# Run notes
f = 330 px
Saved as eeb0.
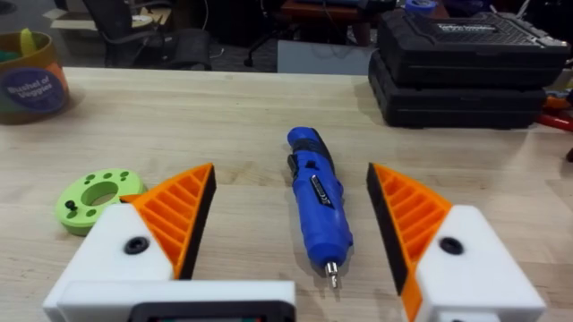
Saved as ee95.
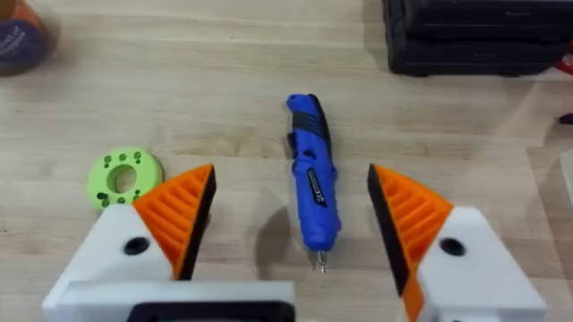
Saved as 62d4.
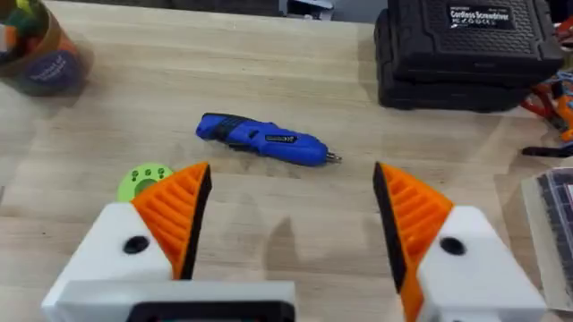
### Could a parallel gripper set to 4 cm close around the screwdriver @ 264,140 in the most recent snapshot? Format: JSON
{"answer": false}

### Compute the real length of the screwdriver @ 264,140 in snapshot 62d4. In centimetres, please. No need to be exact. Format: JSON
{"answer_cm": 22}

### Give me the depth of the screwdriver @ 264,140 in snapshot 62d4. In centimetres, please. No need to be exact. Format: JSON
{"answer_cm": 49}

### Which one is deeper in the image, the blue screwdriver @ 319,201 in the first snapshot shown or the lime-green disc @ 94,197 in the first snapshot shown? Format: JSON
{"answer": "lime-green disc"}

